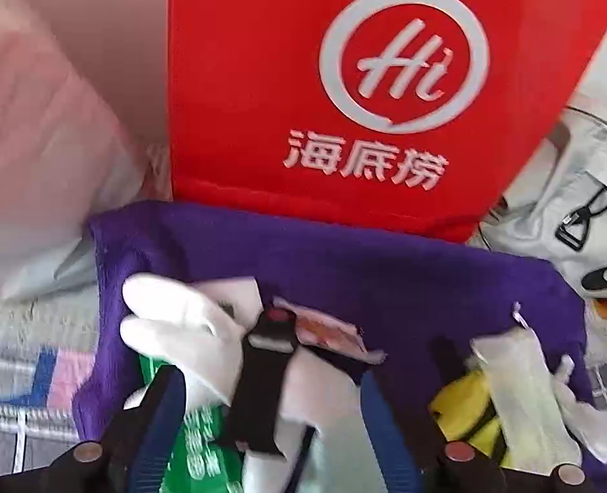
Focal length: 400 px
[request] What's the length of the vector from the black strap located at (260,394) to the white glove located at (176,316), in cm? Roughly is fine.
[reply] 5 centimetres
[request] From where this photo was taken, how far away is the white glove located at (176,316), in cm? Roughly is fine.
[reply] 18 centimetres
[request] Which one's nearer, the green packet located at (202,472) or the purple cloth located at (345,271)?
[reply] the green packet
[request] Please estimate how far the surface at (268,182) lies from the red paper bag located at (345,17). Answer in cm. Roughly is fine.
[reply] 11 centimetres
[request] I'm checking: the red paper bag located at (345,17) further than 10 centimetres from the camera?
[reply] yes
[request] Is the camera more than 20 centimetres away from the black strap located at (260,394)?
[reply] no
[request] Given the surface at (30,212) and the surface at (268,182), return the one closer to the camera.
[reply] the surface at (30,212)
